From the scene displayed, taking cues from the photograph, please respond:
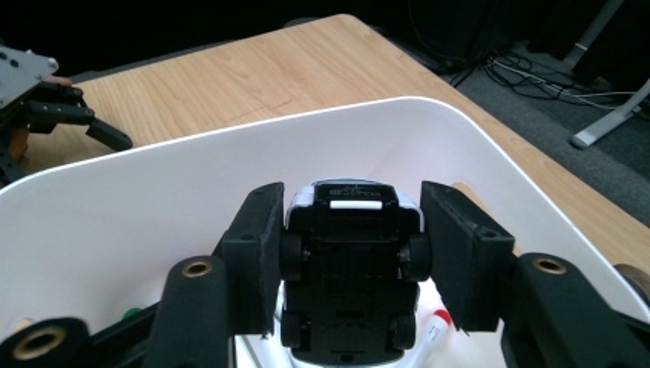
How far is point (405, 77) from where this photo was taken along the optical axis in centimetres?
48.3

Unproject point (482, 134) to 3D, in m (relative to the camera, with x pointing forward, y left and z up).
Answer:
(0.198, -0.094, 0.030)

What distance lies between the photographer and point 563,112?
1557mm

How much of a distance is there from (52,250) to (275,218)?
158 mm

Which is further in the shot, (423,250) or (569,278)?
(423,250)

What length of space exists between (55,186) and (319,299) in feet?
0.473

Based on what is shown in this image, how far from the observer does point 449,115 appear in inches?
8.30

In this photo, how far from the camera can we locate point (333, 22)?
56.0cm

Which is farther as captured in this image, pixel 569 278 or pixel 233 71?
pixel 233 71

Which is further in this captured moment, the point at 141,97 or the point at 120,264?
the point at 141,97

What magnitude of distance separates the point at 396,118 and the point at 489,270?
16.1cm

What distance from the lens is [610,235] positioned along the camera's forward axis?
13.63 inches

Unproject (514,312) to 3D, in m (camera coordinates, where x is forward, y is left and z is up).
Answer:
(0.067, -0.038, -0.026)

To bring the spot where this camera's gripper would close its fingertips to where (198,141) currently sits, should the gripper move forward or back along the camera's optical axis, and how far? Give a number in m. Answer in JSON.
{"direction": "forward", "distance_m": 0.062}

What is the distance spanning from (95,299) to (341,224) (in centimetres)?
20.5

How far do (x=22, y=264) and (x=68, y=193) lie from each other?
0.038 meters

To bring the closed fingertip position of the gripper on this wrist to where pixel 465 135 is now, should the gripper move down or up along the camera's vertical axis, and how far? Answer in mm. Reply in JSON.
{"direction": "up", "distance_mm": 37}

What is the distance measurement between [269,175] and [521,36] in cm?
208.7

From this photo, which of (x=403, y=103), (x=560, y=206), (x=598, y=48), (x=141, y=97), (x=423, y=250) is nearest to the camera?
(x=423, y=250)

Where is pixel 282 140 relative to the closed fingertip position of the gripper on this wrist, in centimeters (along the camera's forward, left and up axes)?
(8.6, 3.4, 3.3)

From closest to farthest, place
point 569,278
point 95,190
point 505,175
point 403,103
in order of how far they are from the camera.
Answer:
1. point 569,278
2. point 95,190
3. point 505,175
4. point 403,103

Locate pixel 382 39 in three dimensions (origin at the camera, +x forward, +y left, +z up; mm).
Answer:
(541, -95, 236)

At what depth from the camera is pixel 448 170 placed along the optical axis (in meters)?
0.229

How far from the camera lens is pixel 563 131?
1.474 metres

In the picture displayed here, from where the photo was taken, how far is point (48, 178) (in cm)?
15.2

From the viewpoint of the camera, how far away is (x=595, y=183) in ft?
4.266

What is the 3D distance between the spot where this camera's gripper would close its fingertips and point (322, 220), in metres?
0.023
